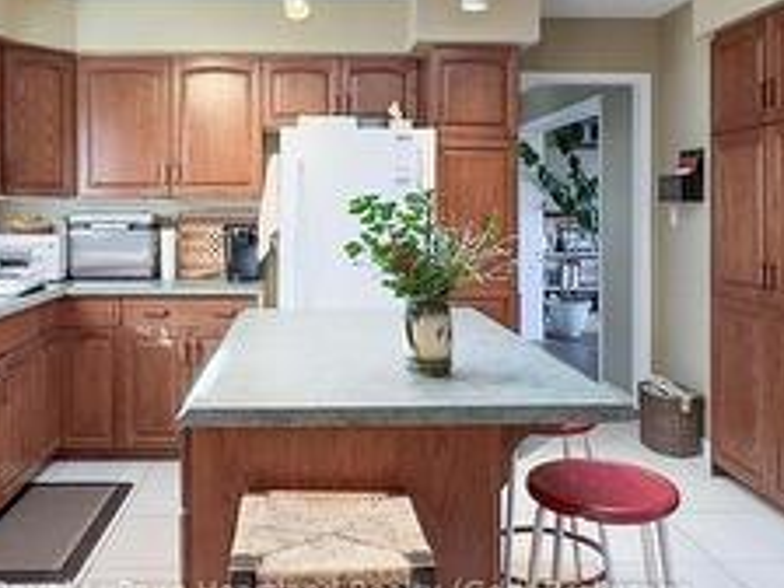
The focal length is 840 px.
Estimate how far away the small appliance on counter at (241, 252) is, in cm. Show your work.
Edges: (241, 221), (244, 282)
True size ≈ 34.2 cm
Size in pixels = √((244 − 241)² + (282 − 221)²) = 61 px
Distance from the camera = focal length × true size / size in pixels = 840 × 34.2 / 61 = 471.0 cm
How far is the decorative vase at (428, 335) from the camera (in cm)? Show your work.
Edges: (429, 301), (430, 376)
True size ≈ 17.9 cm
Size in pixels = √((430 − 429)² + (376 − 301)²) = 75 px
Distance from the camera = focal length × true size / size in pixels = 840 × 17.9 / 75 = 200.5 cm
